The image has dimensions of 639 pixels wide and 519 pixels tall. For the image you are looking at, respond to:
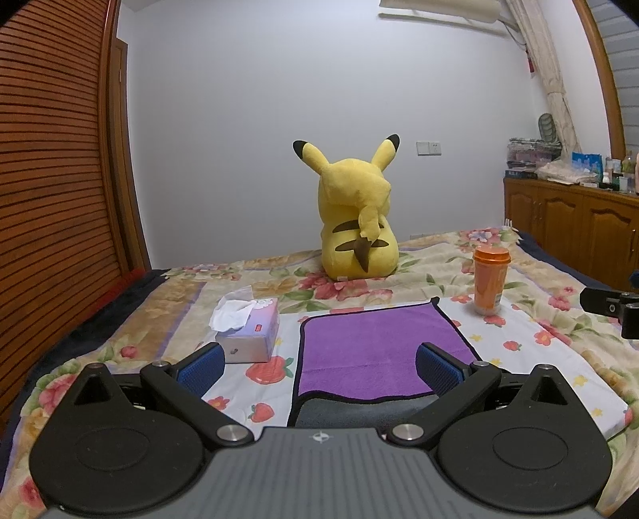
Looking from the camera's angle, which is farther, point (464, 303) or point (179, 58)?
point (179, 58)

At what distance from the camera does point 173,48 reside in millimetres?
1392

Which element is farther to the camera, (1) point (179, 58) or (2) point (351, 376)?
(1) point (179, 58)

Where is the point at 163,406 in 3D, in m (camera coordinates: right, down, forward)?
(-0.047, 0.038, 0.073)

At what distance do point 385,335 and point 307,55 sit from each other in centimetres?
180.4

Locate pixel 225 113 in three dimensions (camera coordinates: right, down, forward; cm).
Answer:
(-60.8, -102.0, 160.3)

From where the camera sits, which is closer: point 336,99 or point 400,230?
point 336,99

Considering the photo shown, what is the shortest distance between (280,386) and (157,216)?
1.818m

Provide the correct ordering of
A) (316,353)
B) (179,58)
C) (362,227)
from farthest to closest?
(179,58)
(362,227)
(316,353)

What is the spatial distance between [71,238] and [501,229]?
5.090 ft

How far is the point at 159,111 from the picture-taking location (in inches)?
60.99

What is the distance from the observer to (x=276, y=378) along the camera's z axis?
45.1cm

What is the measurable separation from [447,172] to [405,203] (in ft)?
1.223

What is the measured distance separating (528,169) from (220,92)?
6.766 ft

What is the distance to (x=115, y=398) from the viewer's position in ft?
0.206

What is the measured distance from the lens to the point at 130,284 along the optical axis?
840mm

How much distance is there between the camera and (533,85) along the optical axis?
1488 millimetres

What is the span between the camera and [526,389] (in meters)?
0.070

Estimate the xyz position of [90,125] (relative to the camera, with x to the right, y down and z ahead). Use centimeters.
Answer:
(-73.9, -47.9, 63.8)

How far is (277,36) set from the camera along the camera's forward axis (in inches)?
56.80

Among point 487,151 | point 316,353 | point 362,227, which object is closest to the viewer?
point 316,353

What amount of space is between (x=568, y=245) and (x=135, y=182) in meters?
2.765

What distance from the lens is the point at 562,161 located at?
1340mm
